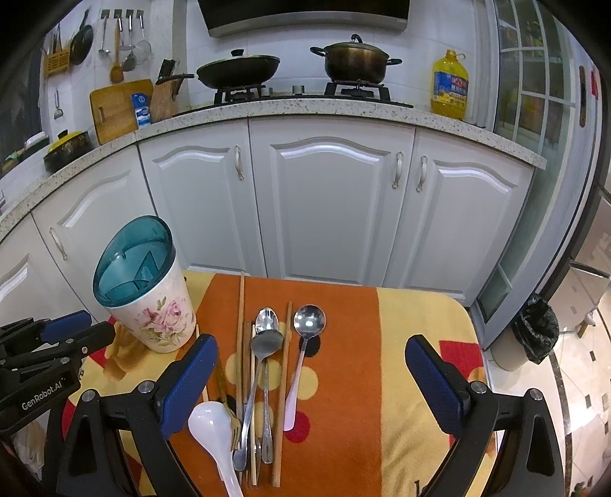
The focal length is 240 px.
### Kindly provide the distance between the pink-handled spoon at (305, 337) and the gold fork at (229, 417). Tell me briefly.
Best guess: 13.4 cm.

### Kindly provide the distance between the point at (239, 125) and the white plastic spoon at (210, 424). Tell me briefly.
Best guess: 65.9 cm.

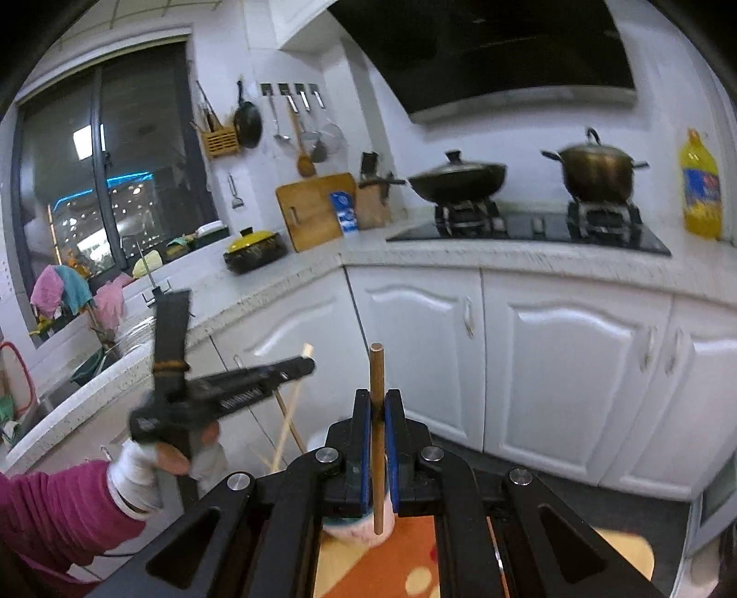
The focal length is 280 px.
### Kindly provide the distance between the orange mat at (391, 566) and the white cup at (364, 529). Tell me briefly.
Best guess: 9.2 cm.

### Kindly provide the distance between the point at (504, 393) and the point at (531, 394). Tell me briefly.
Best guess: 8.2 cm.

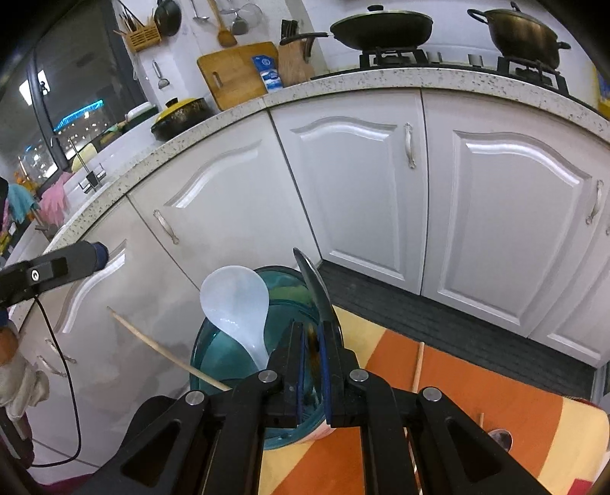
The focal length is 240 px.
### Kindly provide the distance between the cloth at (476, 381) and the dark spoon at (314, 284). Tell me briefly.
Best guess: 20.9 cm.

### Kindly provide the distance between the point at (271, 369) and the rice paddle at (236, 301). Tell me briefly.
Best guess: 9.6 cm.

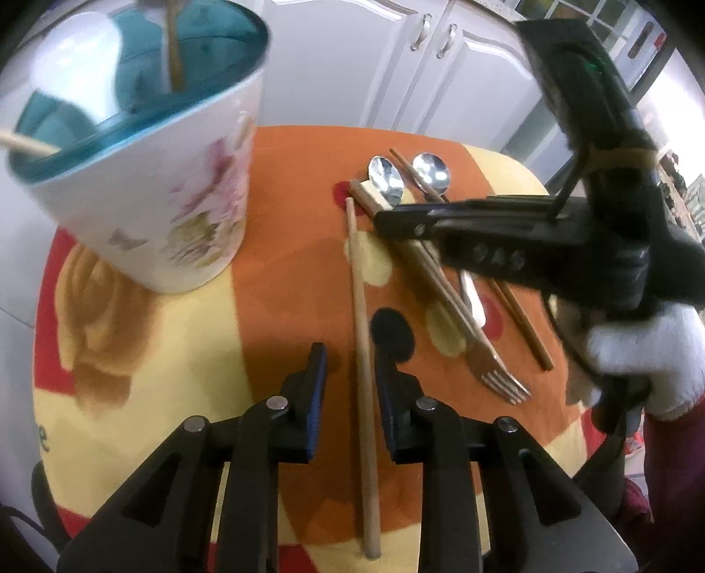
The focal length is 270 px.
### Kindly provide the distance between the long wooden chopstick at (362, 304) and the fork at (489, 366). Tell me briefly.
Best guess: 9.5 cm.

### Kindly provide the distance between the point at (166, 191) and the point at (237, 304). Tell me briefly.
Best guess: 8.8 cm.

